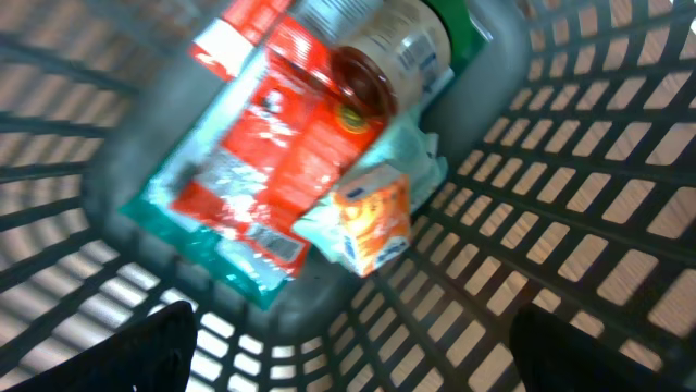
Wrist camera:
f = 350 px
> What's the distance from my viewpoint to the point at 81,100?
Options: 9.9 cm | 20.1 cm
20.1 cm
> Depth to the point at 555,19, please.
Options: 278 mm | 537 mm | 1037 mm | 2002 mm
278 mm
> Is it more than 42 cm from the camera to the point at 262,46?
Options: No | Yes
No
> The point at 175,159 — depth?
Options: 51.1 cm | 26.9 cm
26.9 cm
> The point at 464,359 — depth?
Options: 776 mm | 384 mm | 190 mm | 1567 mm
190 mm
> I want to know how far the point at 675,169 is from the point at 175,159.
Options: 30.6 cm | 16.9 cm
30.6 cm
